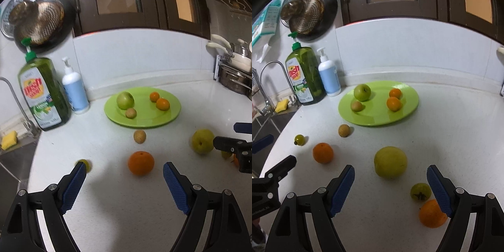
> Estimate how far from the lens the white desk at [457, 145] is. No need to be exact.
Roughly 20 centimeters.
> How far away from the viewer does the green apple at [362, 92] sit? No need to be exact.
Roughly 32 centimeters.
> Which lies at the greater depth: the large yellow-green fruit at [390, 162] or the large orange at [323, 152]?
The large orange.
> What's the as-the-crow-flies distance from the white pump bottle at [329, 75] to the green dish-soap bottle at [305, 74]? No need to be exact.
Roughly 9 centimeters.
